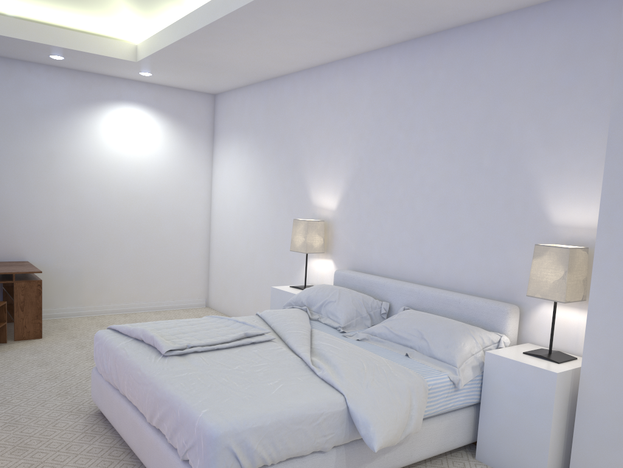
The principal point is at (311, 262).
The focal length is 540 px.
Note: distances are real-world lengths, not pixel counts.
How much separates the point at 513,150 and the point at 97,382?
9.11 ft

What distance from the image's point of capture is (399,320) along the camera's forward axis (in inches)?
130

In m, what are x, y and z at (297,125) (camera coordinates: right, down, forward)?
(-0.13, -1.26, 4.93)

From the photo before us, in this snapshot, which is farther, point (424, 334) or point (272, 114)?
point (272, 114)

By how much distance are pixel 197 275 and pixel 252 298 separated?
1066mm

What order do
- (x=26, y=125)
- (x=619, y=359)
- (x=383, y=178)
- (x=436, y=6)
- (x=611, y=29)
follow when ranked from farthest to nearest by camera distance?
(x=26, y=125), (x=383, y=178), (x=436, y=6), (x=611, y=29), (x=619, y=359)

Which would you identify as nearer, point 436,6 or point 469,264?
point 436,6

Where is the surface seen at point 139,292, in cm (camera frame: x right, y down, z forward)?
(-193, 33, 601)

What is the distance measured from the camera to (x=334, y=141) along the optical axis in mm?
4501

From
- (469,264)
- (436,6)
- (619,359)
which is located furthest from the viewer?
(469,264)

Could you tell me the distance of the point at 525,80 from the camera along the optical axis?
10.1ft

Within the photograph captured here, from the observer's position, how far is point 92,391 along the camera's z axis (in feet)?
10.5

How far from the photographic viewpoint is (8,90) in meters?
5.05

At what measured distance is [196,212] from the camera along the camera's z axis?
630 cm

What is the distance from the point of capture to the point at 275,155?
17.2ft

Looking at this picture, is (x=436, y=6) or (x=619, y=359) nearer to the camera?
(x=619, y=359)

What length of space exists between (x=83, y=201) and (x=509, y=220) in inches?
168

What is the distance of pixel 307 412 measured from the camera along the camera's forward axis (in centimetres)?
220

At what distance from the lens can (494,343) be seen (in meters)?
3.00

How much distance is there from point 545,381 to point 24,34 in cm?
455

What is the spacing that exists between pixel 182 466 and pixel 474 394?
156 centimetres

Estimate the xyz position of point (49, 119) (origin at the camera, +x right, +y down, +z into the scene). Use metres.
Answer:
(-2.56, -1.40, 5.28)

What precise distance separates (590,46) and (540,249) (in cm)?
109
